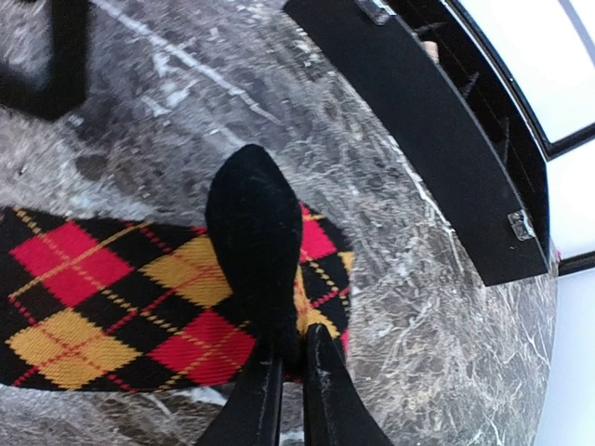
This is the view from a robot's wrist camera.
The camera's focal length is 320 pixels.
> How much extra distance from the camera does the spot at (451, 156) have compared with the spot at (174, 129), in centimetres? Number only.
8.0
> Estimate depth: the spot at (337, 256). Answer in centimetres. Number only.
19.1
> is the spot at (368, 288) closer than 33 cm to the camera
yes
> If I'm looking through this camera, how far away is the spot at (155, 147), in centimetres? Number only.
15.5
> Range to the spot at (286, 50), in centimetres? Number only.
23.3
